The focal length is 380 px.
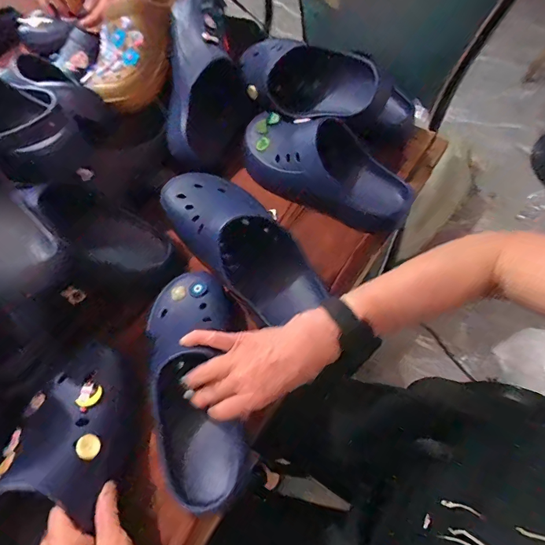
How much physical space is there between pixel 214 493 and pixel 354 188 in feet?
1.370

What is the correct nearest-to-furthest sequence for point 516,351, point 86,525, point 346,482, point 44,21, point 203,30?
1. point 86,525
2. point 346,482
3. point 203,30
4. point 44,21
5. point 516,351

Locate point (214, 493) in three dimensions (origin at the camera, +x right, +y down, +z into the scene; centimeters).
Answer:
(-5.7, 21.5, 37.5)

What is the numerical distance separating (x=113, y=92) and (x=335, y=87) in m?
0.312

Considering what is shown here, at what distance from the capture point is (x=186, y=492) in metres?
0.373

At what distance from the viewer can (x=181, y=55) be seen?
1.969 ft

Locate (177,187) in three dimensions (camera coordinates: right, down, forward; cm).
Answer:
(-13.2, -11.9, 53.7)

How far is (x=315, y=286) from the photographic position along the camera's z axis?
1.578 ft

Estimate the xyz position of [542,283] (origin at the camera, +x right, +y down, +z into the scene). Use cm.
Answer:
(23.7, 0.9, 33.8)

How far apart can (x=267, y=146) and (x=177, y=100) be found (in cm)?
15.1

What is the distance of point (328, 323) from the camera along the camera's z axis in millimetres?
367

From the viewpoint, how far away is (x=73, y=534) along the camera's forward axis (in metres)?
0.320

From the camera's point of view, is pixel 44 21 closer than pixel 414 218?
Yes

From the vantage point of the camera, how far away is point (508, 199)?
121.0 cm

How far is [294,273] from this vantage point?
476mm

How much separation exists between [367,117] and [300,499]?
1.738ft

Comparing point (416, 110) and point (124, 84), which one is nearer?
point (124, 84)

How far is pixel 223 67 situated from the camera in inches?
23.82

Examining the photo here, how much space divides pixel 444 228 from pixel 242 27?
91.4cm

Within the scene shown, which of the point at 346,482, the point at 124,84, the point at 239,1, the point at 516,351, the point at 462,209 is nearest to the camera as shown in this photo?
the point at 346,482

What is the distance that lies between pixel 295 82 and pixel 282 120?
59mm

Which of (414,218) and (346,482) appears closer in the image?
(346,482)

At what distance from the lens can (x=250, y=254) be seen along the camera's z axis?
1.535ft
